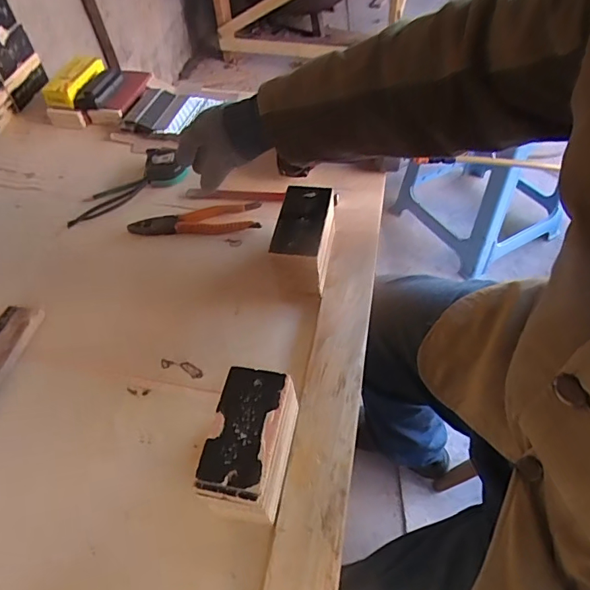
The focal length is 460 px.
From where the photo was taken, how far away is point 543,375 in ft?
0.984

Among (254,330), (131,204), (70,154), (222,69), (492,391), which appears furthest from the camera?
(222,69)

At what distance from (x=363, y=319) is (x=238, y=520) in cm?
25.9

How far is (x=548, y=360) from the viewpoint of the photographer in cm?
30.1

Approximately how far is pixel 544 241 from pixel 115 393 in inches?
51.26

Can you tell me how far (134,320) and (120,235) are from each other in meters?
0.158

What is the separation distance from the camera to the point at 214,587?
41.0cm

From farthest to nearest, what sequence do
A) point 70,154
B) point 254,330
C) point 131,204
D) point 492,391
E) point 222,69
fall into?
point 222,69 > point 70,154 > point 131,204 > point 254,330 > point 492,391

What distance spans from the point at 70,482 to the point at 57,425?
0.222 ft

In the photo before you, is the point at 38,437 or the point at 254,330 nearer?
the point at 38,437

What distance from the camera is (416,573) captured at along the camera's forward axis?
1.541 ft

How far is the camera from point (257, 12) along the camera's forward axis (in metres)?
1.852

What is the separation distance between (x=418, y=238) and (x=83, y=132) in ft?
3.359

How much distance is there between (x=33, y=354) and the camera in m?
0.555

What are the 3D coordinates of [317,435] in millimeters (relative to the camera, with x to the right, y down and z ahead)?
(22, 141, 469)

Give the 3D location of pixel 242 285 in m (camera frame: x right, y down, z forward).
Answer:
(-0.071, -0.013, 0.627)

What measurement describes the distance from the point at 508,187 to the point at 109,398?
1081 millimetres

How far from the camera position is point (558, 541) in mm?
377

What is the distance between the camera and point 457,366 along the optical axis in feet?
1.869

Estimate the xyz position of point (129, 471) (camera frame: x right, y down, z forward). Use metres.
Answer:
(-0.169, 0.180, 0.474)

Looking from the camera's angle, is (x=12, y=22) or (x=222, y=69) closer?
(x=12, y=22)

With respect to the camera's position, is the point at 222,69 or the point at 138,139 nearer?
the point at 138,139

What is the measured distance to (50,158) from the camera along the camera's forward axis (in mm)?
773
